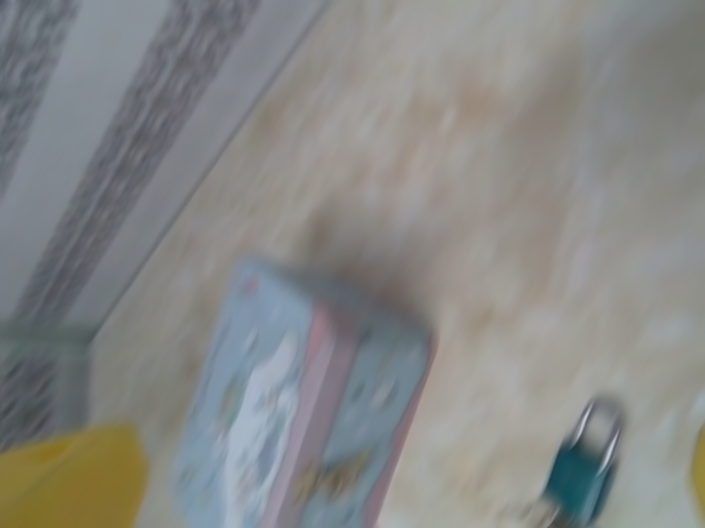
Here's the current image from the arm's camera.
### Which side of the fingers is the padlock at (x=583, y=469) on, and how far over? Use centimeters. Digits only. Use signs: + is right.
+7.2

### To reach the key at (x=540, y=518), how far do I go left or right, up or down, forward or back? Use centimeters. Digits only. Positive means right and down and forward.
[+5.8, +15.2, +10.4]

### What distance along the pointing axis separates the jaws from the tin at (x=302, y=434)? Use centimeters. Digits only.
13.7

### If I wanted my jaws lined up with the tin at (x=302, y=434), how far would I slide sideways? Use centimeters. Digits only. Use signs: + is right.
-5.5

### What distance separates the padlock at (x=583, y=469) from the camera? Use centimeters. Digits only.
23.4

